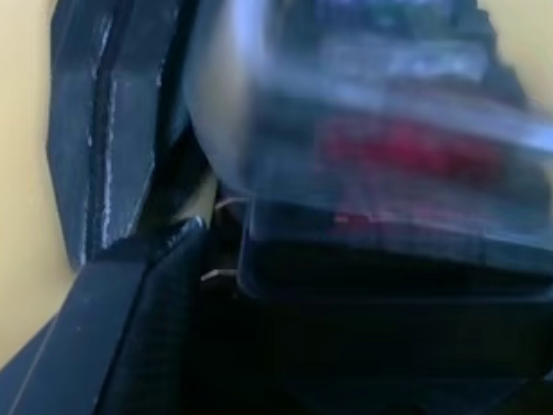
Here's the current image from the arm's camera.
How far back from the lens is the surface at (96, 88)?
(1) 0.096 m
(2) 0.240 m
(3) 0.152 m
1
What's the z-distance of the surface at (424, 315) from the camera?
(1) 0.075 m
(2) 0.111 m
1
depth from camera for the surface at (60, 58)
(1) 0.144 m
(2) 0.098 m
2
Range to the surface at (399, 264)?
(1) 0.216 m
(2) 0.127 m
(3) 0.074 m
3
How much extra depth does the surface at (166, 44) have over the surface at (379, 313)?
0.021 m
